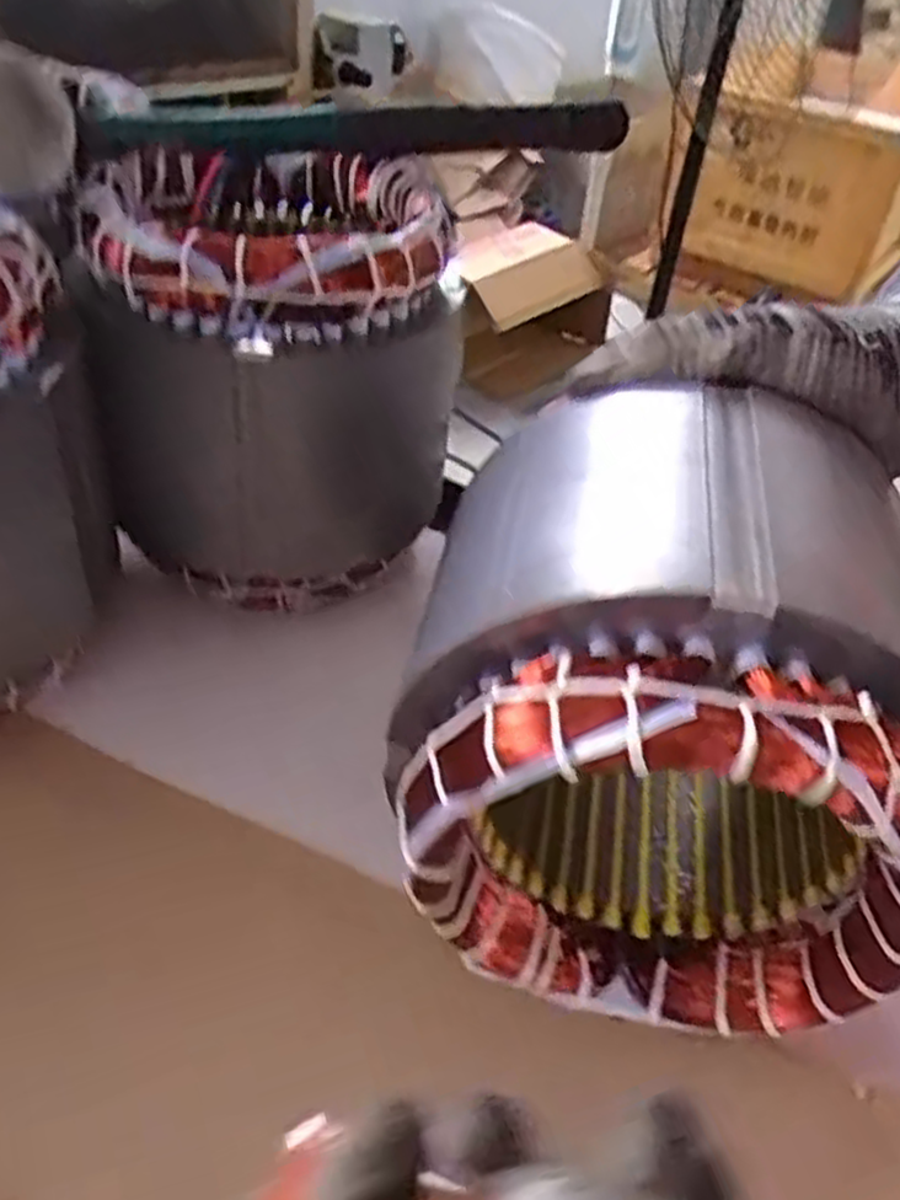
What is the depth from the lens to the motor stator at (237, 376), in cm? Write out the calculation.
Edge pixels: (261, 159), (261, 608)
Real span parallel to the image plane ≈ 19.3 cm
Span in pixels = 608 - 159 = 449 px
Focal length ≈ 930 px
Depth = focal length × real span / span in pixels = 930 × 19.3 / 449 = 40.0 cm
